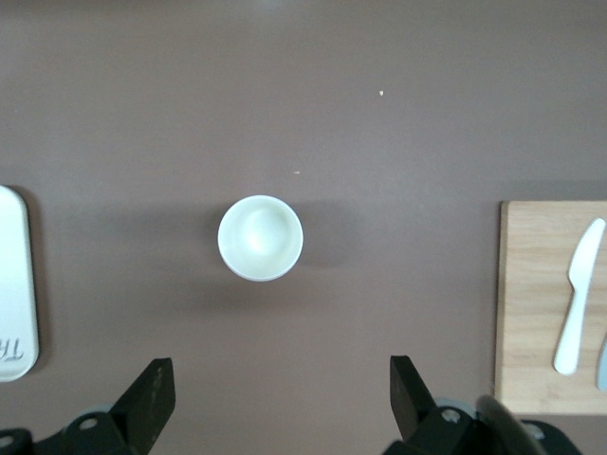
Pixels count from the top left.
* **sideways offset of the wooden cutting board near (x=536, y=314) from fingertips:** Right 26.6 cm.
* **the white knife lateral offset from jaws:** Right 30.9 cm.
* **end effector approach distance the wooden cutting board:** 22.7 cm.
* **the white knife distance to camera:** 39.6 cm.
